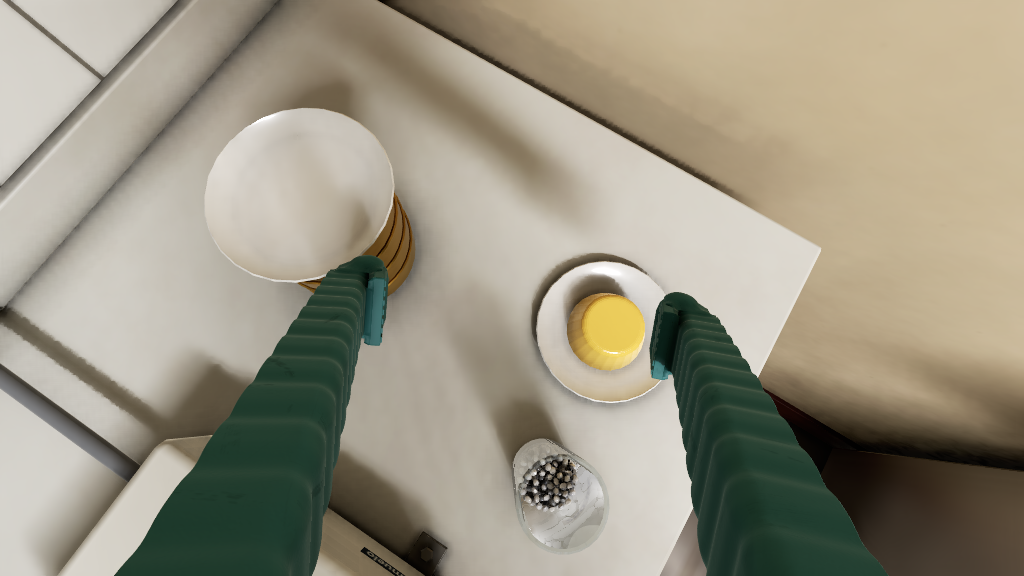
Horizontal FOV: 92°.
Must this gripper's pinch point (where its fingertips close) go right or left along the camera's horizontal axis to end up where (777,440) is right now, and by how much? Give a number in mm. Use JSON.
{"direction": "right", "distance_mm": 64}

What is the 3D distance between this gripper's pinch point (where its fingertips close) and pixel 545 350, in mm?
159

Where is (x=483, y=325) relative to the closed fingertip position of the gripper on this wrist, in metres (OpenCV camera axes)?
(-0.032, 0.021, 0.167)

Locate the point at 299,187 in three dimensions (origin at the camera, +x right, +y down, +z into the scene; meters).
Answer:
(-0.153, -0.072, 0.357)

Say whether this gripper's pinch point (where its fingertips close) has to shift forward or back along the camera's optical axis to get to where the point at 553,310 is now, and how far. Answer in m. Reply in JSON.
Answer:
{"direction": "forward", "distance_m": 0.165}

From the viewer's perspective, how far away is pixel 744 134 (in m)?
0.537

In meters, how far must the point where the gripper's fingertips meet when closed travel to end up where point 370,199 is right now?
0.143

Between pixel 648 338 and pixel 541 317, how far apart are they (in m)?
0.103

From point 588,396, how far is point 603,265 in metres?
0.124

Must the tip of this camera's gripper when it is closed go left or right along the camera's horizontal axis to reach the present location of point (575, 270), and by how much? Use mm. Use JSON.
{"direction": "right", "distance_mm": 55}

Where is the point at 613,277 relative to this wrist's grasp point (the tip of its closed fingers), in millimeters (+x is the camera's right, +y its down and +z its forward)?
(93, -25, 174)

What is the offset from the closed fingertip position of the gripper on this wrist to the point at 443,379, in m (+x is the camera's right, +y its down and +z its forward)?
(-0.068, 0.070, 0.155)

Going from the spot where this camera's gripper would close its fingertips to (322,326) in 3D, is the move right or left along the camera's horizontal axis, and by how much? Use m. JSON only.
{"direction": "left", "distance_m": 0.072}

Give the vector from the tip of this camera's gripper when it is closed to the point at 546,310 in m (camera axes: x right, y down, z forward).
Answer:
(0.027, 0.006, 0.161)

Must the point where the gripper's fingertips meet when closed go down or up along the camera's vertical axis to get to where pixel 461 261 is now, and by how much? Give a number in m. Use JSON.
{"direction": "up", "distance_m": 0.041}

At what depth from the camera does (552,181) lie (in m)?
0.506

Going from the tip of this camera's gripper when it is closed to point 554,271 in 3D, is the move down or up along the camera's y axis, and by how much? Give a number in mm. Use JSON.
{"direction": "up", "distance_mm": 31}

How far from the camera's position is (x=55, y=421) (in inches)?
15.52

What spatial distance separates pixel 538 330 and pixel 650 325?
0.107 m

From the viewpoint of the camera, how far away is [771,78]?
45.9cm
